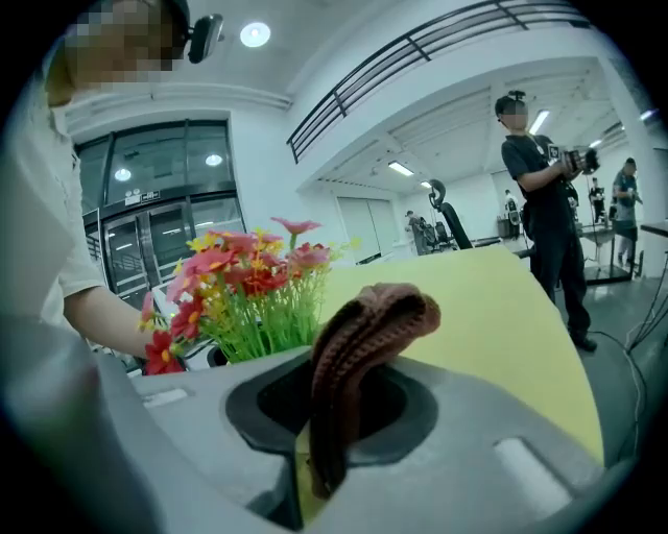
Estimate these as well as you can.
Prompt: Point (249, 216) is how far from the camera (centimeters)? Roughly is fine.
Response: 262

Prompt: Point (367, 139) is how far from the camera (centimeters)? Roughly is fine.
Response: 204

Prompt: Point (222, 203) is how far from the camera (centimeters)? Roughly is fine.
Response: 259

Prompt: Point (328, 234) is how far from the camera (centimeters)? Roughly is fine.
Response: 381

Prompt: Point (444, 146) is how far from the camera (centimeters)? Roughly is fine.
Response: 268

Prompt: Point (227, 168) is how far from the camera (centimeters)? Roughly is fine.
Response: 264

